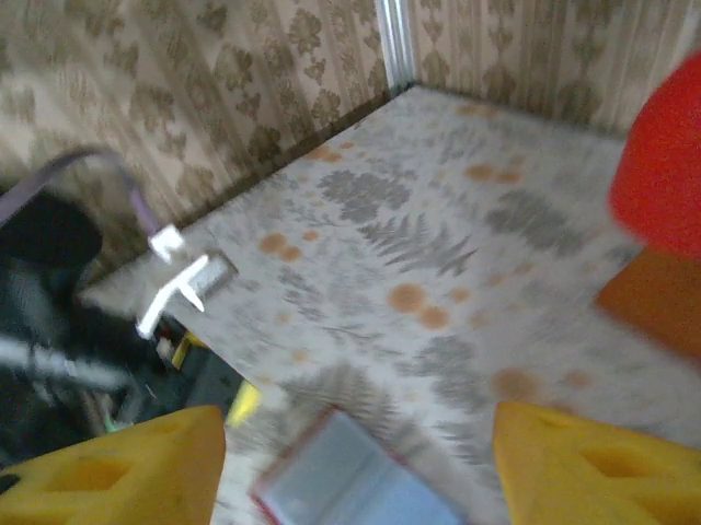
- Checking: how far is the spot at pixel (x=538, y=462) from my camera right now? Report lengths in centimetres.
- roughly 7.4 cm
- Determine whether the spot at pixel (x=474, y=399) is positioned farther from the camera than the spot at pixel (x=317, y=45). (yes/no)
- no
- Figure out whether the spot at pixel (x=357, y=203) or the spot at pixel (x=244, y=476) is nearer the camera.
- the spot at pixel (x=244, y=476)
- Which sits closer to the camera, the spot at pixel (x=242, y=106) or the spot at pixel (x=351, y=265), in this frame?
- the spot at pixel (x=351, y=265)
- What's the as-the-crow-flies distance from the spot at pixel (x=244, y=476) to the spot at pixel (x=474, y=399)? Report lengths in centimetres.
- roughly 21.5 cm
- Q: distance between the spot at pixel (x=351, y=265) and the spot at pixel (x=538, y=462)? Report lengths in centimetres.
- roughly 45.7 cm
